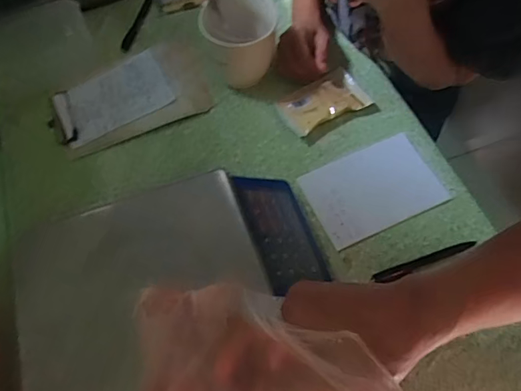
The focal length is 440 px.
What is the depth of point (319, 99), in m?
0.64
